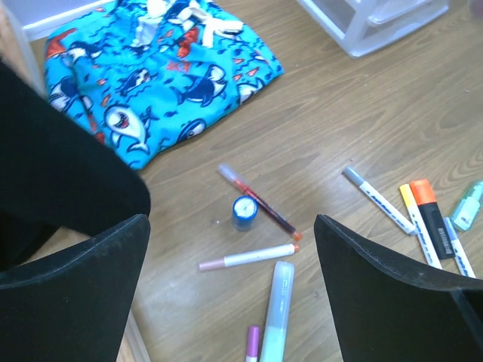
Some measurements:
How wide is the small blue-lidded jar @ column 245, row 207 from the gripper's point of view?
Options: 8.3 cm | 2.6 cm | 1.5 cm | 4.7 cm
2.6 cm

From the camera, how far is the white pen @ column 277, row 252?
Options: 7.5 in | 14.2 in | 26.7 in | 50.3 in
14.2 in

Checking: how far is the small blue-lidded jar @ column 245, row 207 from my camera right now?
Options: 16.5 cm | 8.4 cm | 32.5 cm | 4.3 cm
32.5 cm

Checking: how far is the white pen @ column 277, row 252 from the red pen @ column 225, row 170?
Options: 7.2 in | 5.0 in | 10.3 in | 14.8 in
5.0 in

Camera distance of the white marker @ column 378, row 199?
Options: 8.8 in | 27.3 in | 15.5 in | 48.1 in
15.5 in

